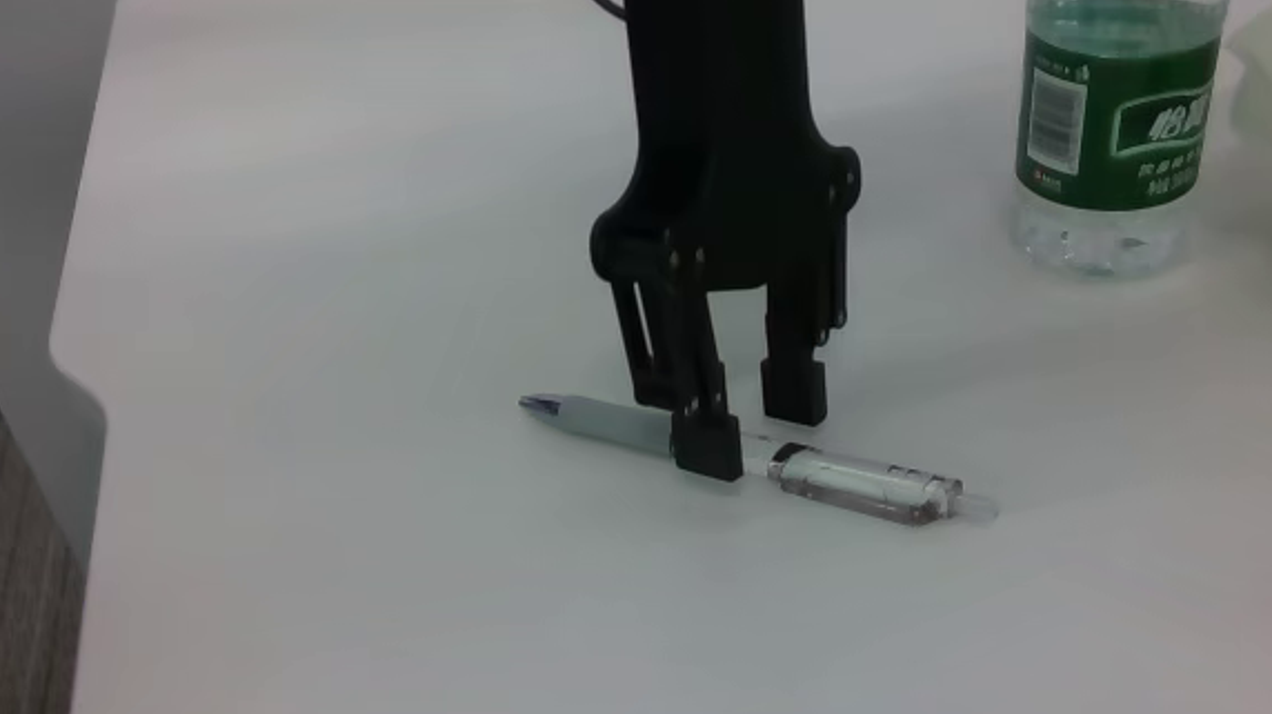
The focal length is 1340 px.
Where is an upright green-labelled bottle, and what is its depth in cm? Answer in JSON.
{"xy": [1119, 47], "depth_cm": 40.3}
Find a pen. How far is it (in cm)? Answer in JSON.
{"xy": [830, 477], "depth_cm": 38.2}
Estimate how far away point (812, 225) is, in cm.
34.4
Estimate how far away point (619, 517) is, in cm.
38.2
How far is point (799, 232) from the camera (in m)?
0.343
